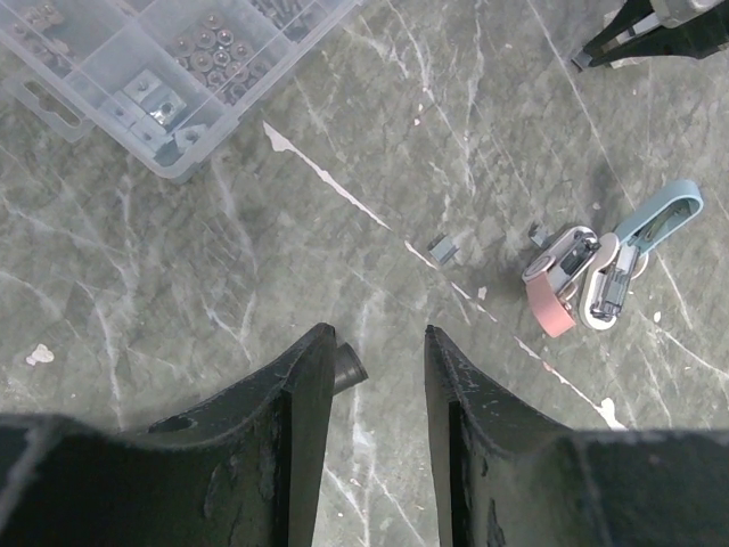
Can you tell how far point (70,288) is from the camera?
~0.281 m
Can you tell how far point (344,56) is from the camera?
~0.321 m
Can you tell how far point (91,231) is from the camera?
~0.286 m
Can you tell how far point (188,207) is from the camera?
~0.296 m
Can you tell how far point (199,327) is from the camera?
~0.292 m
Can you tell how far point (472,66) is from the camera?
~0.339 m
